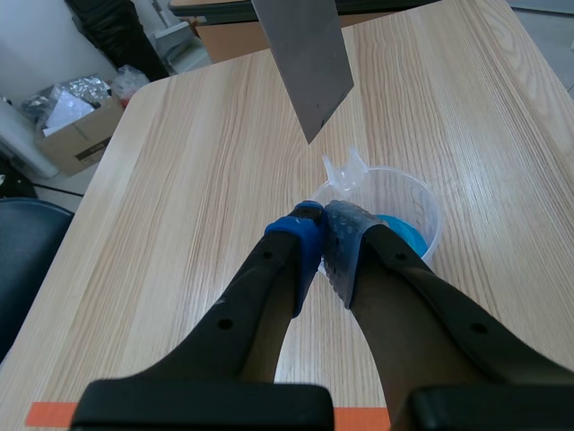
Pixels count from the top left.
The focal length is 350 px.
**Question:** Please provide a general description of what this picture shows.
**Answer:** A black gripper with blue fingertips is positioned over a light wooden table, in front of a translucent plastic cup with something blue inside, with cardboard boxes on the floor beyond.

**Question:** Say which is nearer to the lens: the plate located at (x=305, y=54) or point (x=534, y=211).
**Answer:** plate located at (x=305, y=54)

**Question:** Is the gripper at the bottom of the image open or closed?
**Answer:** Closed, or very nearly so

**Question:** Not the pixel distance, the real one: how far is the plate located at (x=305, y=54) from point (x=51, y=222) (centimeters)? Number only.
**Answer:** 43.1

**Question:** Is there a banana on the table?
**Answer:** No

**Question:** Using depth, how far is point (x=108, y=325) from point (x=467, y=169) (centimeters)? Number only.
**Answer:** 38.9

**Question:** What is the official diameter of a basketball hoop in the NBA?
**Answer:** 18 inches (about 46 cm)

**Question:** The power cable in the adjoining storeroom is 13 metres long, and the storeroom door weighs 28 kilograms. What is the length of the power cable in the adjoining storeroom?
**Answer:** The power cable is 13 metres long.

